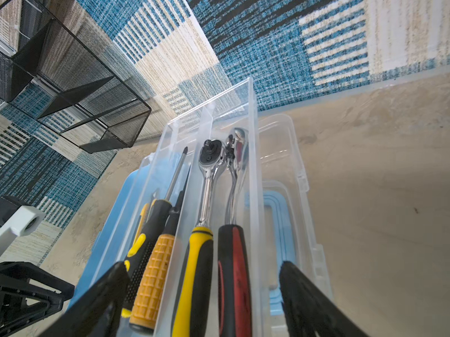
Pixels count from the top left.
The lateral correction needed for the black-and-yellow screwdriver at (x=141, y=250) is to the left.
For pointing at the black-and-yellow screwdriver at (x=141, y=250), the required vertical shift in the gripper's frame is down.
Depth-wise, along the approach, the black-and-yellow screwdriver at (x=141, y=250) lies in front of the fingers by 0.045 m.
